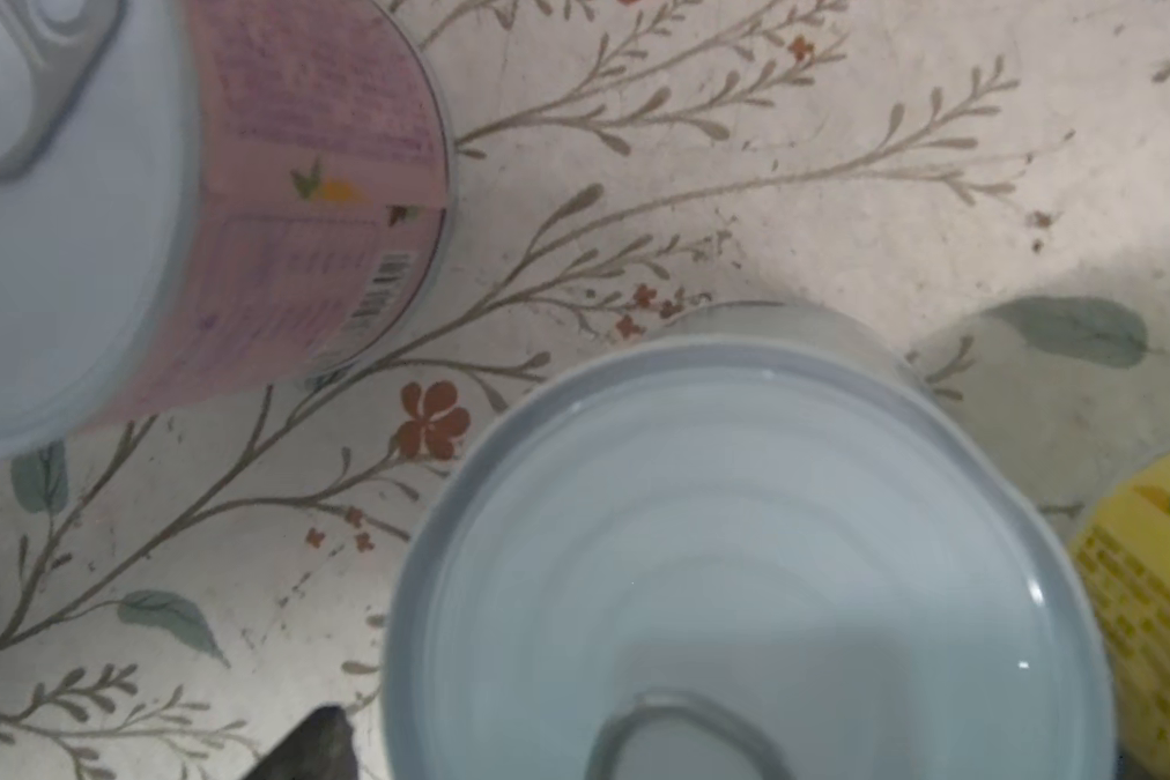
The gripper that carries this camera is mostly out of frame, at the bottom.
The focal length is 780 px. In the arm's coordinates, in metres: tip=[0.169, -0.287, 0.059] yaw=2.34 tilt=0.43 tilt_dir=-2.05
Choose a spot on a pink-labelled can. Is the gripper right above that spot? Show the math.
Pink-labelled can: at (59, 146)
Spot straight below the gripper: (683, 754)
Offset right in the image ~ -0.071 m
Offset up in the image ~ 0.069 m
Image right, in the arm's axes = (cos(yaw), sin(yaw)) = (cos(2.34), sin(2.34)) = (-0.696, 0.718)
Image up, in the arm's axes = (-sin(yaw), cos(yaw)) = (-0.718, -0.696)
Move = offset right * image right + offset up * image up = -0.071 * (-0.696, 0.718) + 0.069 * (-0.718, -0.696) = (0.000, -0.099) m
New position = tip + move = (0.169, -0.287) + (0.000, -0.099) = (0.169, -0.386) m
Length of the move = sqrt(0.000**2 + (-0.099)**2) = 0.099 m
Lined up (within 0.02 m)? 0.099 >= 0.02, so no
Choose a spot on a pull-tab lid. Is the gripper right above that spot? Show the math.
Pull-tab lid: at (753, 743)
Spot straight below the gripper: (683, 754)
Offset right in the image ~ 0.008 m
Offset up in the image ~ 0.009 m
Image right, in the arm's axes = (cos(yaw), sin(yaw)) = (cos(2.34), sin(2.34)) = (-0.696, 0.718)
Image up, in the arm's axes = (-sin(yaw), cos(yaw)) = (-0.718, -0.696)
Move = offset right * image right + offset up * image up = 0.008 * (-0.696, 0.718) + 0.009 * (-0.718, -0.696) = (-0.012, -0.001) m
New position = tip + move = (0.169, -0.287) + (-0.012, -0.001) = (0.157, -0.288) m
Length of the move = sqrt((-0.012)**2 + (-0.001)**2) = 0.012 m
Lined up (within 0.02 m)? 0.012 < 0.02, so yes
